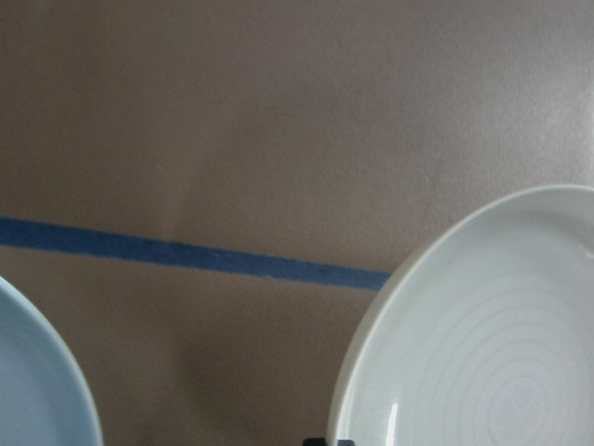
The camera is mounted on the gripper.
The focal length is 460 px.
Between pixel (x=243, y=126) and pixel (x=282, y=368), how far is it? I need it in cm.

11.7 cm

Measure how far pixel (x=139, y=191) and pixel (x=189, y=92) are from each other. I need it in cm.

4.8 cm

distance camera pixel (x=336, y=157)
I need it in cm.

23.7 cm

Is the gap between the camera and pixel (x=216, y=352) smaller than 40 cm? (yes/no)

yes

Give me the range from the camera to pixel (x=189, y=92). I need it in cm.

20.2 cm

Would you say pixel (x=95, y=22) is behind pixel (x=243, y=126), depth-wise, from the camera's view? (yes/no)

no

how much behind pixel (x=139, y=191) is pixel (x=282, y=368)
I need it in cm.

3.0 cm

